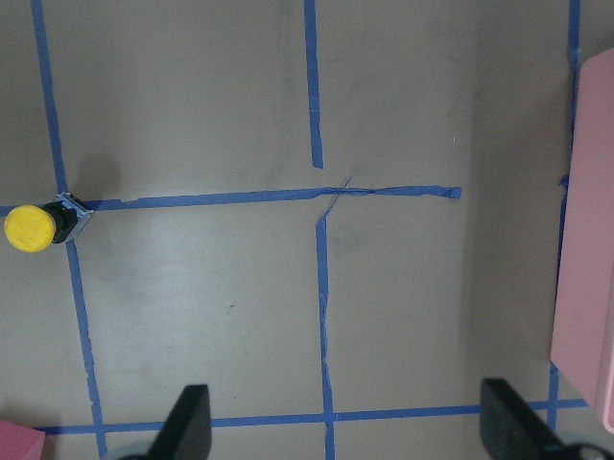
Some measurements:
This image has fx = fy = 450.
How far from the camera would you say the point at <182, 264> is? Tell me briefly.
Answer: Somewhere near 43.4 centimeters.
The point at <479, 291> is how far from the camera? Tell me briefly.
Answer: The point at <479, 291> sits about 43.9 centimeters away.
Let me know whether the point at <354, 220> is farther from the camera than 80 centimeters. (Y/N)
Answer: N.
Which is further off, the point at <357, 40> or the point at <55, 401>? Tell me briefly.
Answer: Looks like the point at <55, 401>.
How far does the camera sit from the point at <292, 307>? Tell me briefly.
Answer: Somewhere near 44.2 centimeters.
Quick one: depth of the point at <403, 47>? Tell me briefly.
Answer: 39.9 centimeters.
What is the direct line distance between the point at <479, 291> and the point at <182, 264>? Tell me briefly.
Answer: Looks like 29.2 centimeters.
